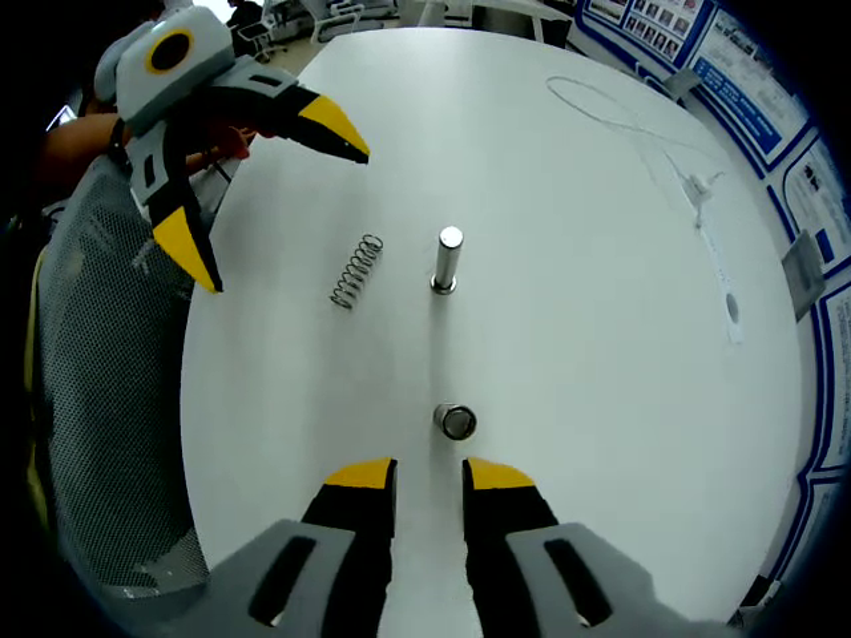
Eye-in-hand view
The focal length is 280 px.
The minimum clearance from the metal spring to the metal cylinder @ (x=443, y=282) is 1.7 inches.
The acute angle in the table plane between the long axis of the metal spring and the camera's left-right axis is 67°.
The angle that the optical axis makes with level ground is 74°.
